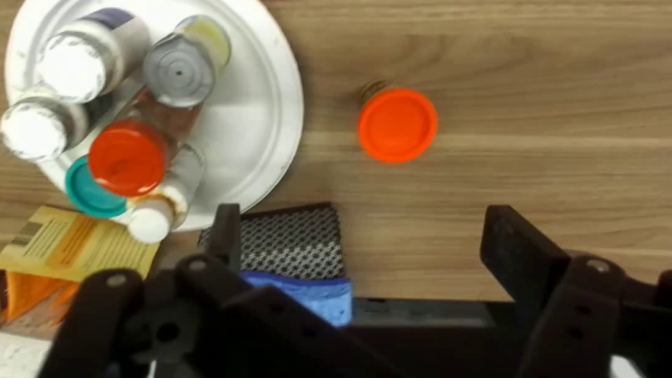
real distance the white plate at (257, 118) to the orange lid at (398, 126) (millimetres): 110
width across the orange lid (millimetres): 54
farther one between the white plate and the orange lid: white plate
